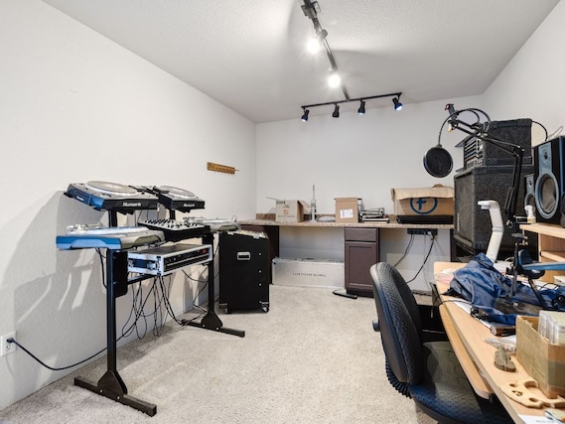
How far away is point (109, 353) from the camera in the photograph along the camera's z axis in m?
1.73

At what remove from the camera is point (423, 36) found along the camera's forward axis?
2.36 metres

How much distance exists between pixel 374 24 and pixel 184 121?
201 centimetres

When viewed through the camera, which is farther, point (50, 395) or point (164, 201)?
point (164, 201)

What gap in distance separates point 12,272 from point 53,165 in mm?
708

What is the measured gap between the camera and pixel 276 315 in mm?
3023

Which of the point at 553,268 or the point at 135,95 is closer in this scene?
the point at 553,268

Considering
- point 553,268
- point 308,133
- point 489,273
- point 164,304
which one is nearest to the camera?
point 553,268

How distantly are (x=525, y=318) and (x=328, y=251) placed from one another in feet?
11.5

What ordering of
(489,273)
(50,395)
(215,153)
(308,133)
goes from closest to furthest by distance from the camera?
(489,273), (50,395), (215,153), (308,133)

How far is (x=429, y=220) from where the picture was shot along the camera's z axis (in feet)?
11.4

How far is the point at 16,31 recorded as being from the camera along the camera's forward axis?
1712 millimetres

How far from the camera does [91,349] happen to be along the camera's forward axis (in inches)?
85.3

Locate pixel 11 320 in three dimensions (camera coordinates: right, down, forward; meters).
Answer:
(-1.60, 0.64, 1.68)

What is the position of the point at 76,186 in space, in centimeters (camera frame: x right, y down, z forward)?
(-134, -17, 186)

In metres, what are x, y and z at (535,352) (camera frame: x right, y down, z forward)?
(0.64, 0.36, 0.77)

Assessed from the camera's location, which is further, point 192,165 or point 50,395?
point 192,165

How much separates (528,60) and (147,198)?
318 centimetres

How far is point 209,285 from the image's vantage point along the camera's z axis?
8.98ft

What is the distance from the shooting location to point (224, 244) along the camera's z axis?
9.90 ft

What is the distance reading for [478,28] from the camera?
2.27 metres

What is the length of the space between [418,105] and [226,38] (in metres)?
2.80

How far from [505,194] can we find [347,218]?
193cm
